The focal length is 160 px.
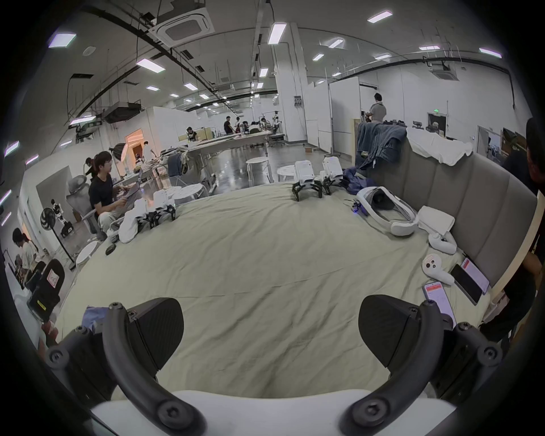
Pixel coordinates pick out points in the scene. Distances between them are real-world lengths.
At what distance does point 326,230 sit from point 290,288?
27.4 cm

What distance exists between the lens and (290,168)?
1416 millimetres

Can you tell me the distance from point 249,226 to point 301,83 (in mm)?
6131

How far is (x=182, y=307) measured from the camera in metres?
0.369

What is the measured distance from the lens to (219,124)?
20.031 ft

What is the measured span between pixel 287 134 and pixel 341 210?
219.50 inches

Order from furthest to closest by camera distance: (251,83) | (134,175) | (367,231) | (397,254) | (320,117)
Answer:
(251,83) → (320,117) → (134,175) → (367,231) → (397,254)

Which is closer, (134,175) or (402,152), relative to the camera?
(402,152)

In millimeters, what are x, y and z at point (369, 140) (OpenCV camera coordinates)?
(552, -443, 743)

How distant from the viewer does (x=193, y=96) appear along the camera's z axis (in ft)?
17.402

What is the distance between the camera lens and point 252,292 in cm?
40.5

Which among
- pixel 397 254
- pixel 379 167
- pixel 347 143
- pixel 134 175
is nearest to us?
pixel 397 254

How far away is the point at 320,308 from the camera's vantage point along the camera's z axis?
0.339 meters

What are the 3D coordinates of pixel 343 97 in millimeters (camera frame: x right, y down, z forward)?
(1485, -2563, 2572)

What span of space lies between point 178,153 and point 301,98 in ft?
15.862

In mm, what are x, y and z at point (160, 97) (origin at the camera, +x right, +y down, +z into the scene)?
(-5010, -5391, 4681)

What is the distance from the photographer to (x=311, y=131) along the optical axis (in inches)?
176.33

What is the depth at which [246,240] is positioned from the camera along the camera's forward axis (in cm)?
59.6

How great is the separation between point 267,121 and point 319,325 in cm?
721.4

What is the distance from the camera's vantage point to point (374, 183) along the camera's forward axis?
786 millimetres

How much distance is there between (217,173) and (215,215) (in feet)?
11.021

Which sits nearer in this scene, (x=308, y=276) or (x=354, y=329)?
(x=354, y=329)

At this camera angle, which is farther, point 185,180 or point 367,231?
point 185,180
